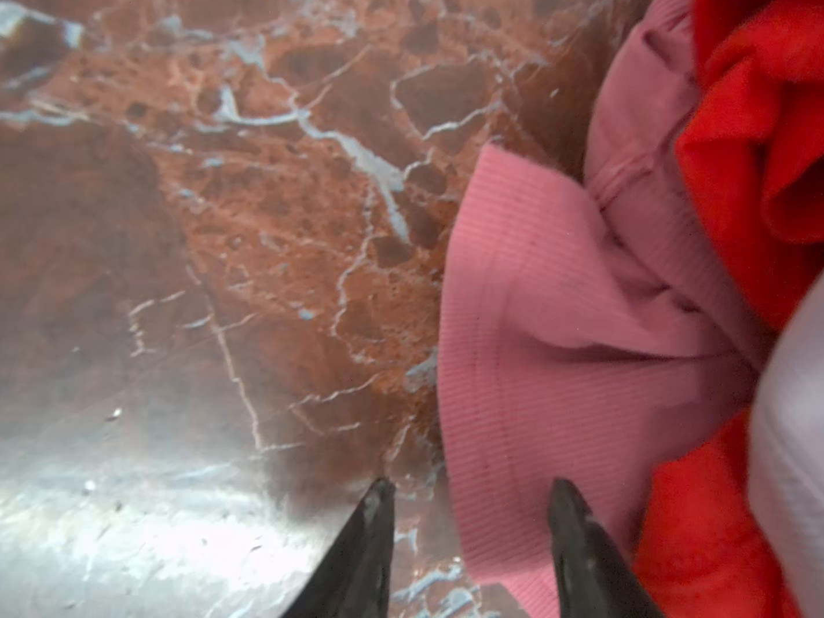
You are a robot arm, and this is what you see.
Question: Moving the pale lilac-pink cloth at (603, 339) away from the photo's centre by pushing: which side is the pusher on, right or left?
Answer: left

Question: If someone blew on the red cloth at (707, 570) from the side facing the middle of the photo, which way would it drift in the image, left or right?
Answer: right

